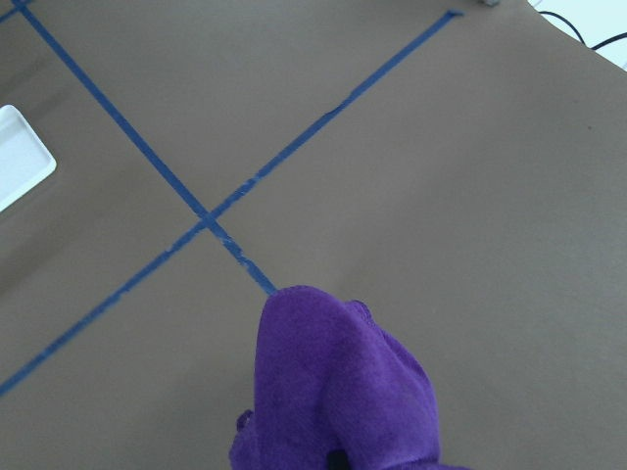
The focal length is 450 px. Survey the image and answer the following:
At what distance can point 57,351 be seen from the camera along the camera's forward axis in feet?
1.320

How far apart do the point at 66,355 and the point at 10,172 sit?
215 mm

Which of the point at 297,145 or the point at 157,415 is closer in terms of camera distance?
the point at 157,415

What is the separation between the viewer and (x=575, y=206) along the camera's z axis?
1.315ft

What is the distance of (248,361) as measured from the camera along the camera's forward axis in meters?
0.382

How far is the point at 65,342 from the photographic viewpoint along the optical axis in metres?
0.405

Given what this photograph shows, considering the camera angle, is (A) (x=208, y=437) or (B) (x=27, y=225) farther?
(B) (x=27, y=225)

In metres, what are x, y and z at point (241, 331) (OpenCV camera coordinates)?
(-0.063, 0.085, 0.392)

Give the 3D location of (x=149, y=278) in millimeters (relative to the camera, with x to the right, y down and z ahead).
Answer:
(-152, 42, 418)

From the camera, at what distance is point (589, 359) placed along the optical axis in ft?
1.164

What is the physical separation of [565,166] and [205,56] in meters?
0.390

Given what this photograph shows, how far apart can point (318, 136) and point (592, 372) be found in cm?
31.3

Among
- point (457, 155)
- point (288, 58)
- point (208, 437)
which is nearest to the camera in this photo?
point (208, 437)

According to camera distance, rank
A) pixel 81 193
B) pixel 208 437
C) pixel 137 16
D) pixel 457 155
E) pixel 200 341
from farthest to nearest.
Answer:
pixel 137 16, pixel 81 193, pixel 457 155, pixel 200 341, pixel 208 437

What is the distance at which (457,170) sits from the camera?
42.5cm

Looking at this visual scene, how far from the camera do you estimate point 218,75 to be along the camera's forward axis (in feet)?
1.629

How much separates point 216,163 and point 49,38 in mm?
289

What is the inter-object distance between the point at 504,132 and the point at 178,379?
0.373m

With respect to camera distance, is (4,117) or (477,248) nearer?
(477,248)

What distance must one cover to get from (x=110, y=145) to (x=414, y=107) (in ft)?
1.046

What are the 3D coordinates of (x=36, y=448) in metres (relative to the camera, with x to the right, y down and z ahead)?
(-0.231, 0.179, 0.374)

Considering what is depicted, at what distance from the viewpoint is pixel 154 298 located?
0.411 m

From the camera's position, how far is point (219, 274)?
16.24 inches
